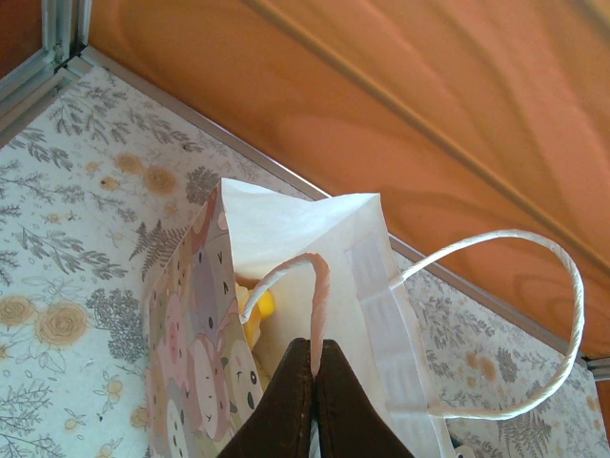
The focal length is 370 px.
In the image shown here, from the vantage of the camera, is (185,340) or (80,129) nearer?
(185,340)

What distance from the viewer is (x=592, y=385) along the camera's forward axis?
786 millimetres

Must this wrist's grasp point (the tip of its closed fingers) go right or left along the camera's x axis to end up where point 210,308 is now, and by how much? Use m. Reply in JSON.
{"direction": "left", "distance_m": 0.049}

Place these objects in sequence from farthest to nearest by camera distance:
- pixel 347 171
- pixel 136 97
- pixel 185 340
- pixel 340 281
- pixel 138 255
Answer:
pixel 347 171 > pixel 136 97 > pixel 138 255 > pixel 340 281 > pixel 185 340

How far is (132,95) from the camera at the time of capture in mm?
492

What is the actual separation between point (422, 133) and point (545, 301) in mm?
481

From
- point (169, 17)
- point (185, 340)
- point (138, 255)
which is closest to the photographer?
point (185, 340)

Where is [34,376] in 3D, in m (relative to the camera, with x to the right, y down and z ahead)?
(-0.236, 0.129, 0.321)

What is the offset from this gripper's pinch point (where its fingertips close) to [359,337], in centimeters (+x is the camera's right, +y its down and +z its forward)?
(3.5, 4.1, 15.6)

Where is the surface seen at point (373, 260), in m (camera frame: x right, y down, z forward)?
(0.043, 0.020, 0.238)

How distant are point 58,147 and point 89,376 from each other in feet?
0.824

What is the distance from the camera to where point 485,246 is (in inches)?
25.88

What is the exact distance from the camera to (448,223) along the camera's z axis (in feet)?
2.087

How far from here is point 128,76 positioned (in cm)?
50.9

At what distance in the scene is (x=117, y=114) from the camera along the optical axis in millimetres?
470

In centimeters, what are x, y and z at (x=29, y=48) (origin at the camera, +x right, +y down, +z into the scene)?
(-35.4, -23.0, 47.2)

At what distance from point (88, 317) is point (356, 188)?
0.422 metres

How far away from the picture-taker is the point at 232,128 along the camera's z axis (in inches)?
22.65

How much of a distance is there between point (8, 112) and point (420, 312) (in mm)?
624

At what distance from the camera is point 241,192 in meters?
0.197

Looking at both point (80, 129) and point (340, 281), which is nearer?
point (340, 281)

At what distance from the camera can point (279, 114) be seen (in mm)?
538

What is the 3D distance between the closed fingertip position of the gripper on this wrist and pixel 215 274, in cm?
9.4

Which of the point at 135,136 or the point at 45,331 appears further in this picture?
the point at 135,136

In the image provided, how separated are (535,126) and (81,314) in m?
0.561

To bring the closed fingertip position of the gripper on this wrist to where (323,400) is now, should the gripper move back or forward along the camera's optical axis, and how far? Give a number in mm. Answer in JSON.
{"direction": "back", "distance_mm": 32}

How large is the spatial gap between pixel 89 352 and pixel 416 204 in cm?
49.7
